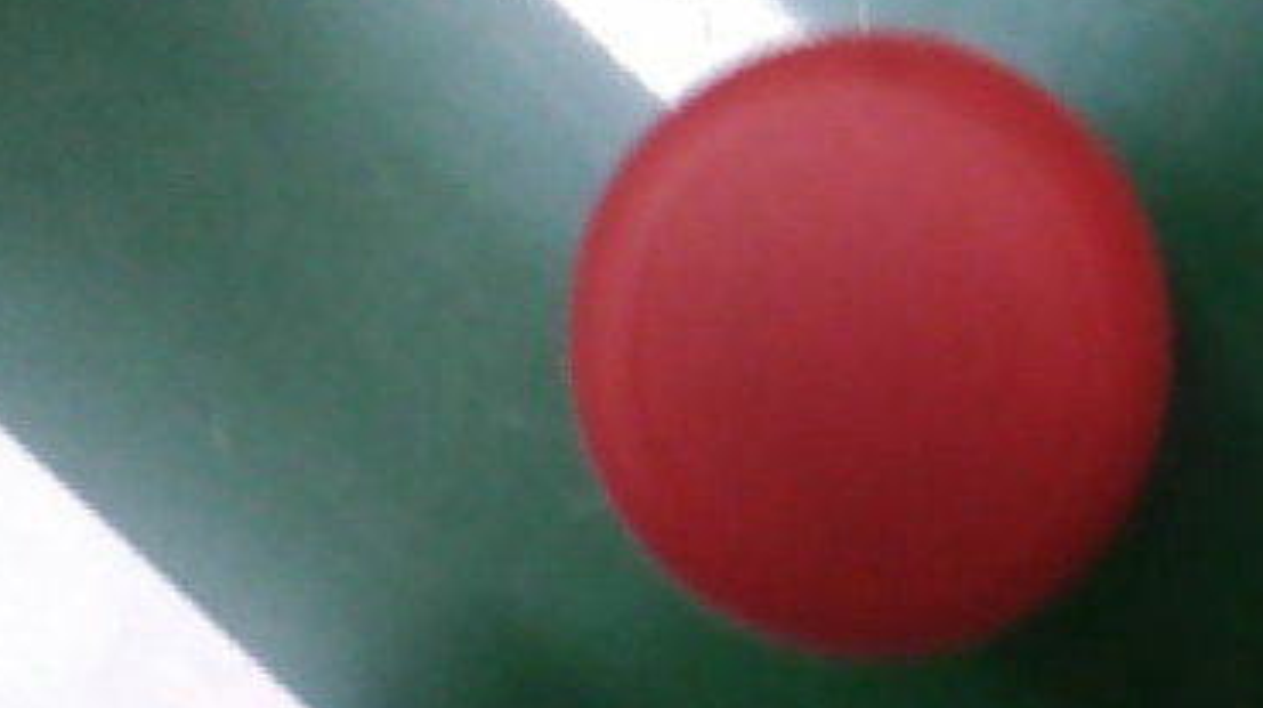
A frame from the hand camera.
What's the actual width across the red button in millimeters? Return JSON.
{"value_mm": 41}
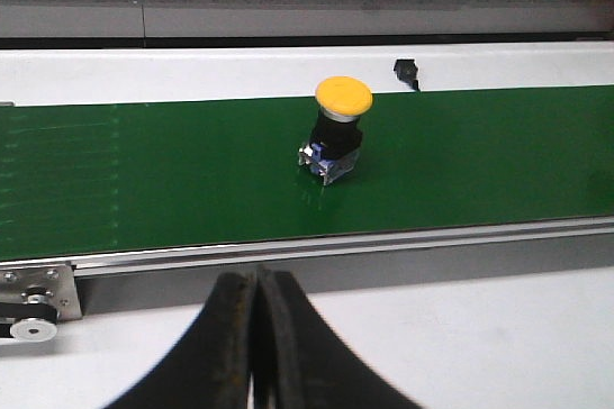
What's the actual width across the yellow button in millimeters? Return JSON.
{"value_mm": 37}
